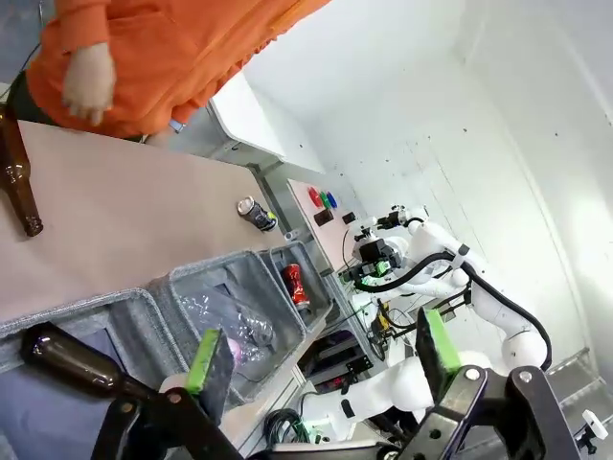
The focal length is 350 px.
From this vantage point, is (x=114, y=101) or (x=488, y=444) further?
(x=488, y=444)

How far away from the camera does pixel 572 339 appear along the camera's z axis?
9.594 feet

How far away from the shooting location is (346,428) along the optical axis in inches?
35.60

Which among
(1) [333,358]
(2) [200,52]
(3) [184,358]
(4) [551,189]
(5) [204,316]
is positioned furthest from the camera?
(4) [551,189]

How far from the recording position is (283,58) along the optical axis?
211.5 centimetres

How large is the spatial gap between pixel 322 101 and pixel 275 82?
0.715 meters

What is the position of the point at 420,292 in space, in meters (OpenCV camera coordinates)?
(0.633, 0.319, 1.855)

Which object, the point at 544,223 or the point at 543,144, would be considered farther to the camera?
the point at 544,223

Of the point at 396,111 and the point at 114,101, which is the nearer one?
the point at 114,101

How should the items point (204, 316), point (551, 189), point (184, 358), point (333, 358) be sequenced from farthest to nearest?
point (551, 189) → point (333, 358) → point (204, 316) → point (184, 358)

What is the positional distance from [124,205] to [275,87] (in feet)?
7.078

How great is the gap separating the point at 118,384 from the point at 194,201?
0.506m

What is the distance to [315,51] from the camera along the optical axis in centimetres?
216.9

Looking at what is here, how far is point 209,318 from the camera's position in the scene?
2.004 feet

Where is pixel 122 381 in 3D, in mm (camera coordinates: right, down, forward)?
(-215, 170, 340)

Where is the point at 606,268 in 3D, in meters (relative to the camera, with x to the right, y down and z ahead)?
(2.723, 0.301, 2.289)

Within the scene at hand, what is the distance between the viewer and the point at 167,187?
69.6cm

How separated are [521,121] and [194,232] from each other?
10.132 ft

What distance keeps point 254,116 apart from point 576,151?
2.476 meters

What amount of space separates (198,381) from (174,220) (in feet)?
2.027

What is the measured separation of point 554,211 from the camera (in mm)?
2822

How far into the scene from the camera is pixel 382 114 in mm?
3198

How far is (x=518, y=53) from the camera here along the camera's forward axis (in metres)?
2.121
